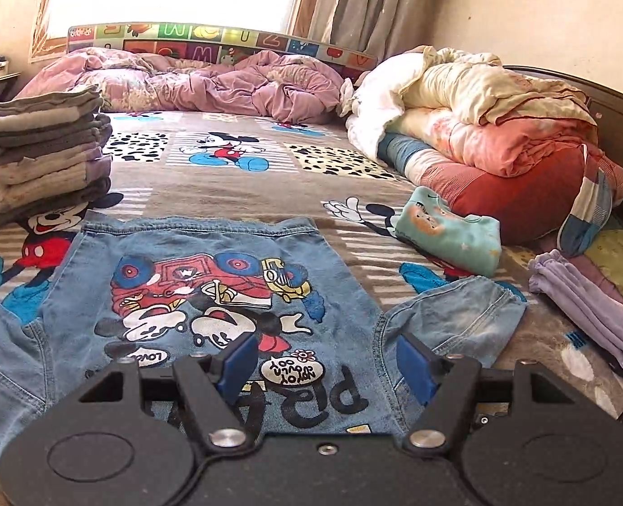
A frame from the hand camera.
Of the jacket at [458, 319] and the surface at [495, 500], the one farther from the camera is the jacket at [458, 319].
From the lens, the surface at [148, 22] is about 1.246 m away.
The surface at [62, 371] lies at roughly 0.202 m from the camera.
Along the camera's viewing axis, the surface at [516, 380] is 0.071 m out.
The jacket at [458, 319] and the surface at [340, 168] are 0.575 m apart.
